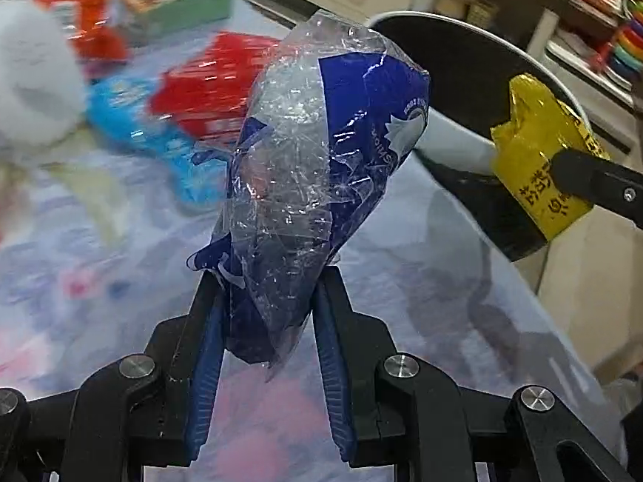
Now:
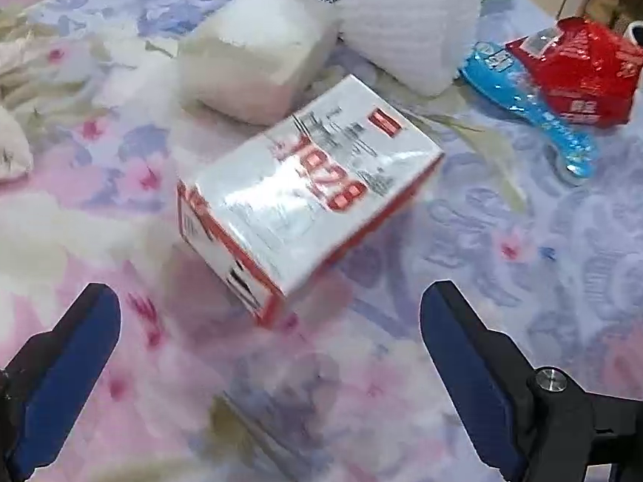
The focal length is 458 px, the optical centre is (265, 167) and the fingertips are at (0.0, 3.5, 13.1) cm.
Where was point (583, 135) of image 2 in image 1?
[212, 156]
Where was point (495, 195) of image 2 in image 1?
[91, 234]
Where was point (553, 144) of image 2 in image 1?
[177, 172]
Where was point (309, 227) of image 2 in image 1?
out of view
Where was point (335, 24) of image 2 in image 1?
out of view
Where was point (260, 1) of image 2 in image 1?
out of view
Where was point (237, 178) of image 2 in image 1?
out of view
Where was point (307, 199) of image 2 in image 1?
out of view
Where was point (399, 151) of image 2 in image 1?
out of view
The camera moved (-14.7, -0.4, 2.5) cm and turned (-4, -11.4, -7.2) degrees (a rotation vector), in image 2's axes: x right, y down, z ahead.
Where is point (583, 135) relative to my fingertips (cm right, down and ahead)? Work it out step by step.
In image 1: (212, 156)
Lens distortion: too large to triangulate
Depth by eye ≈ 20.5 cm
Right of the camera ≈ 17.3 cm
Down from the camera ≈ -1.8 cm
From the fingertips = (right, down, depth) - fingertips = (17.3, -1.8, 20.5) - (0.0, 3.5, 13.1) = (17.3, -5.3, 7.4) cm
Between the fingers? no
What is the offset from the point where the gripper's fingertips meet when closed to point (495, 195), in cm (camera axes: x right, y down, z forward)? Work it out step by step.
In image 1: (91, 234)
Lens distortion: too large to triangulate
Depth by eye ≈ 18.2 cm
Right of the camera ≈ 10.1 cm
Down from the camera ≈ 1.2 cm
From the fingertips = (right, down, depth) - fingertips = (10.1, 1.2, 18.2) - (0.0, 3.5, 13.1) = (10.1, -2.3, 5.1) cm
Between the fingers? no
